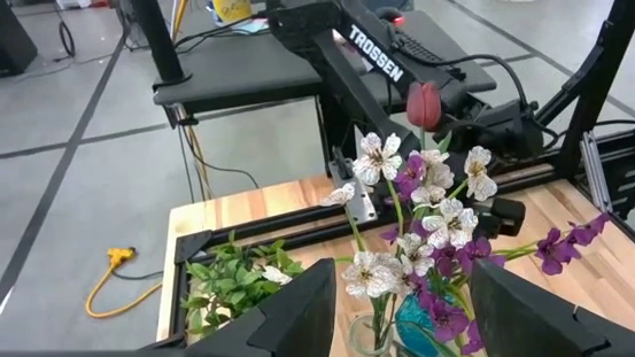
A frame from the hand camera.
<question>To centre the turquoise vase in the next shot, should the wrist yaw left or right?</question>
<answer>right</answer>
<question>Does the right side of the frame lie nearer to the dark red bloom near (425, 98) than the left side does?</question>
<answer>yes</answer>
